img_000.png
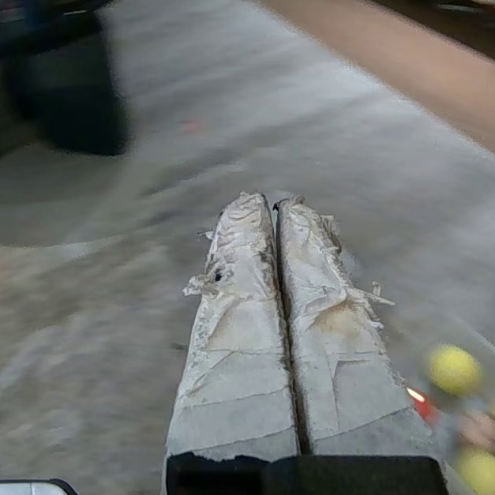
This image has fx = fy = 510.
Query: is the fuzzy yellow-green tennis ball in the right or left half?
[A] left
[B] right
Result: [B]
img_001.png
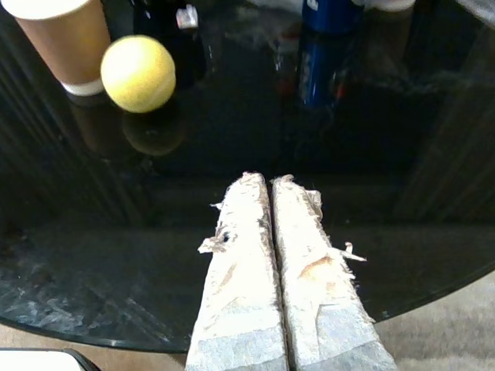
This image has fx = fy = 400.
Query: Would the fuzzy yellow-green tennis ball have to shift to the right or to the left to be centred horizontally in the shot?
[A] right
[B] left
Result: [A]
